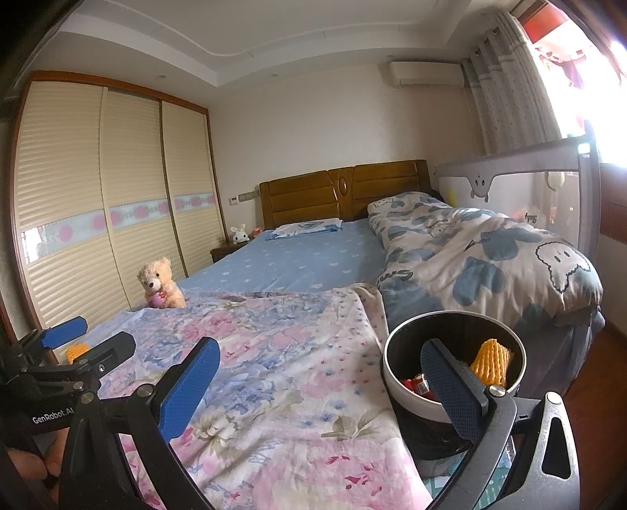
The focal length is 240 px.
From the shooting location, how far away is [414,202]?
1.848 metres

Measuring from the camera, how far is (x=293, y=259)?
1.304 meters

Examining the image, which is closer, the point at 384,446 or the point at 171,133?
the point at 384,446

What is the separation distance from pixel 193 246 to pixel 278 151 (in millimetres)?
1341

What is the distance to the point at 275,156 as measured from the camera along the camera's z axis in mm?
2394

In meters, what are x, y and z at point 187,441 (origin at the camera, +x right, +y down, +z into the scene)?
(-0.152, 0.200, 0.195)

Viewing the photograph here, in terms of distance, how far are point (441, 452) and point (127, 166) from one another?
227.8 centimetres

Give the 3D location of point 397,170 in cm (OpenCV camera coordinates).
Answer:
(77.3, -97.7, 215.9)

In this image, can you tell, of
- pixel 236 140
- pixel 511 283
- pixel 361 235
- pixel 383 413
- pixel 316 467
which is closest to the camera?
pixel 316 467

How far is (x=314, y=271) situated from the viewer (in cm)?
103.4

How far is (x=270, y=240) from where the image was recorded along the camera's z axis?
203.9 cm

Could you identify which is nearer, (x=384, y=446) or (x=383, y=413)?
(x=384, y=446)

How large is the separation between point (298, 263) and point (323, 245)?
376 mm

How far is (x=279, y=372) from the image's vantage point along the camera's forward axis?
1.037 ft

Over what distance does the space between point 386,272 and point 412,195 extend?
5.470 feet

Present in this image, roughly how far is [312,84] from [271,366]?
276.9 centimetres

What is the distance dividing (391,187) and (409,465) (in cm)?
236.8

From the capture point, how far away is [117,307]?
125.1 centimetres

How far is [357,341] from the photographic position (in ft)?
1.170

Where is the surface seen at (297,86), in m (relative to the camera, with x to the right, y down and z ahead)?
(-0.240, -2.013, 2.109)

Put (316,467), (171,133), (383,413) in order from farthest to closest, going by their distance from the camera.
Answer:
(171,133)
(383,413)
(316,467)

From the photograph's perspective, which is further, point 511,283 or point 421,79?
point 421,79

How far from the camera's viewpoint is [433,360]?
96mm
